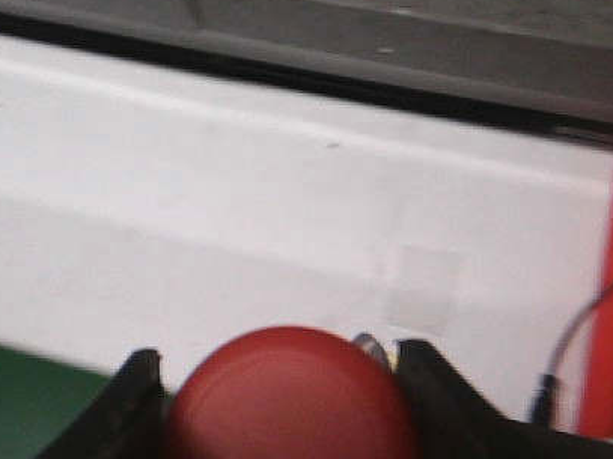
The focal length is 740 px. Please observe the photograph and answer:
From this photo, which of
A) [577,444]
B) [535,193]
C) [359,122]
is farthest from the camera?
[359,122]

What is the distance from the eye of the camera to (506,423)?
0.299 ft

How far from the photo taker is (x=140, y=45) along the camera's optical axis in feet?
1.370

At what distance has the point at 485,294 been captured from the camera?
1.145 ft

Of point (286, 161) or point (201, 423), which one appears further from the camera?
point (286, 161)

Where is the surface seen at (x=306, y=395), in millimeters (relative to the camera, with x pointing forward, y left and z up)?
(102, 0, -22)

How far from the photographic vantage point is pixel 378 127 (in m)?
0.385

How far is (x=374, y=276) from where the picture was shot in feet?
1.178

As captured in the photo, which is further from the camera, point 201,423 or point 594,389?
point 594,389

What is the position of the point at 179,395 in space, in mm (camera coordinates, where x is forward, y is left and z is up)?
(106, 18, -24)

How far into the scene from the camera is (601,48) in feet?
0.923

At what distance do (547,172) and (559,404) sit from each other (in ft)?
0.365

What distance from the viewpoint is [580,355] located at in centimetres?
32.9

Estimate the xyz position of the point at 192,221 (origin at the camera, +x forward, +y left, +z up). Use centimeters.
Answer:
(37.7, 5.9, 0.4)

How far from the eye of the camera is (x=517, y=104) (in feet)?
1.211

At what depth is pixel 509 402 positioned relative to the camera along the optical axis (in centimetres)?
32.9

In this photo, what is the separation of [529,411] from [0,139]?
0.997 ft

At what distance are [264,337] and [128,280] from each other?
0.275 metres

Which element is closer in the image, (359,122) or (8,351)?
(8,351)

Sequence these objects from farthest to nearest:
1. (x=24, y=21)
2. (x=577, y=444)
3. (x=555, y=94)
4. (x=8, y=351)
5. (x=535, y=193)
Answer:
(x=24, y=21) > (x=535, y=193) > (x=555, y=94) > (x=8, y=351) > (x=577, y=444)

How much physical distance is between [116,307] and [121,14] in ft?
0.468

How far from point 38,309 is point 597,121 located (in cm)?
28.9

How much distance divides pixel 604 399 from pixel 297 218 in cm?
15.8
